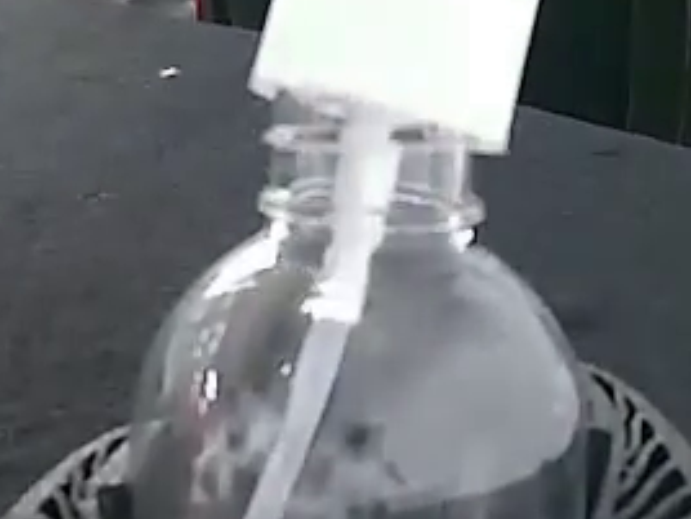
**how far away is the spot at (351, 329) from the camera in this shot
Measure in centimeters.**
10.5

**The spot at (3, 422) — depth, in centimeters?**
30.2

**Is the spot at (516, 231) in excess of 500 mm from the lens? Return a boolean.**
false

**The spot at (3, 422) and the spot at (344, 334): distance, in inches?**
8.6

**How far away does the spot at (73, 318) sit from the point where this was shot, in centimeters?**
34.1

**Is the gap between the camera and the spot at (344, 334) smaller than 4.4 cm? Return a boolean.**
false

